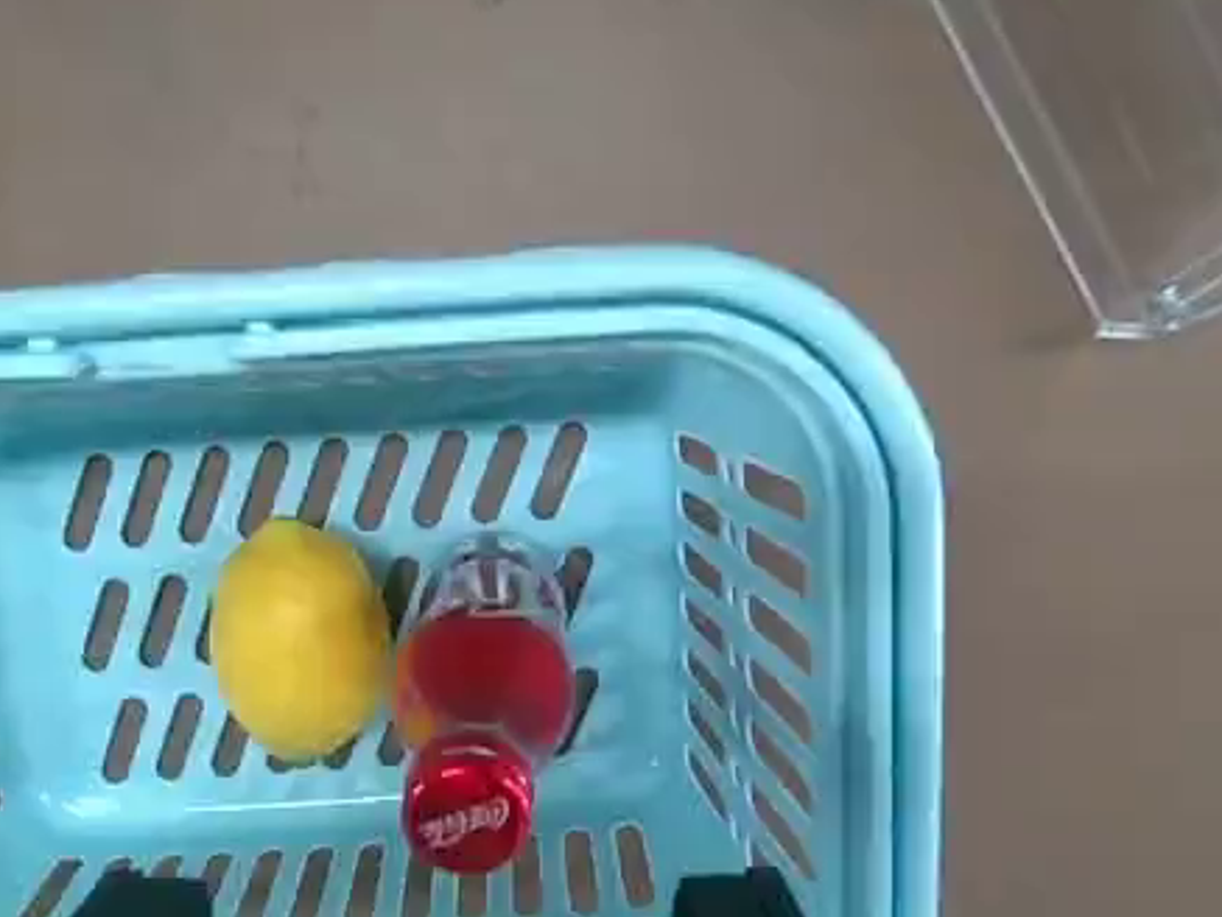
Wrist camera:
Can I get the width of the yellow fruit seen at (300, 633) in centimetres? Number only.
Answer:
6.0
Depth reading at the yellow fruit seen at (300, 633) in centimetres? Number only.
Answer:
35.4
